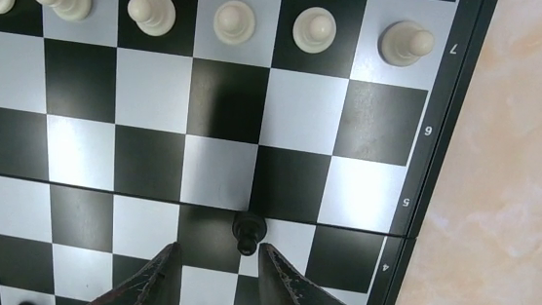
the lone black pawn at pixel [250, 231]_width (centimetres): 1.4
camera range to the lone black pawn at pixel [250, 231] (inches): 6.5
